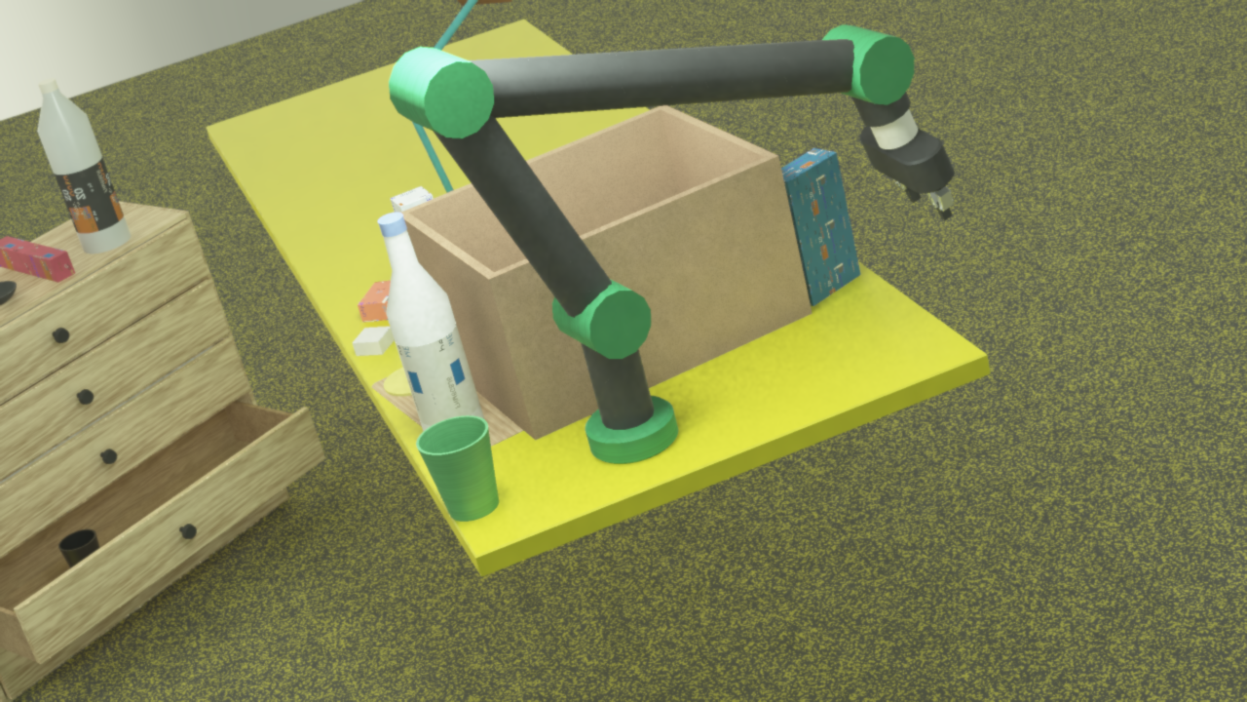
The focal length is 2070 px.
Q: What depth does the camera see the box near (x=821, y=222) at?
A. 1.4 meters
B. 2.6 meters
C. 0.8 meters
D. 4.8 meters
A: B
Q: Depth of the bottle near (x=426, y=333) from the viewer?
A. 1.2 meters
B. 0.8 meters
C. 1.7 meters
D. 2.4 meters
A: D
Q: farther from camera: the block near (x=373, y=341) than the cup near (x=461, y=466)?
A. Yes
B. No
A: A
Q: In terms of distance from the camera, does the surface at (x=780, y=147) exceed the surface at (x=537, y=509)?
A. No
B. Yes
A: B
